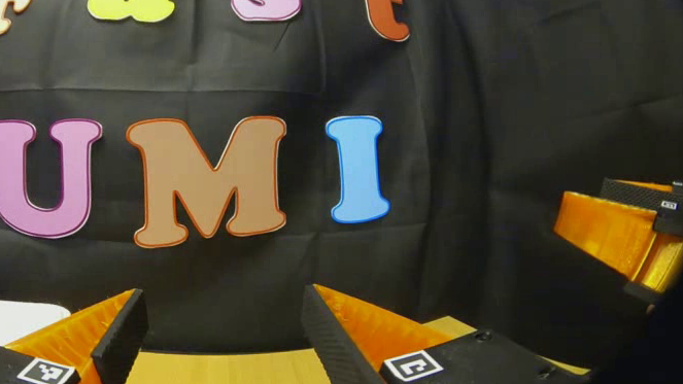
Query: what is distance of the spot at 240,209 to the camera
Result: Looks like 66.3 centimeters.
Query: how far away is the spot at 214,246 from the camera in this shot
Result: The camera is 64.8 centimeters from the spot at 214,246.
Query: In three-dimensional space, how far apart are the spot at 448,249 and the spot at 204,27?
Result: ~84.8 centimeters
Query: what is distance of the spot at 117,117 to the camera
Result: Around 52.8 centimeters.
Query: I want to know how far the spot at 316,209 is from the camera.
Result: Roughly 73.7 centimeters from the viewpoint.
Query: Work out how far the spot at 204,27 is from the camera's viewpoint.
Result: The spot at 204,27 sits about 61.1 centimeters away.
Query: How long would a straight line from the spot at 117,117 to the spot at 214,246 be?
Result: Around 37.6 centimeters, point to point.
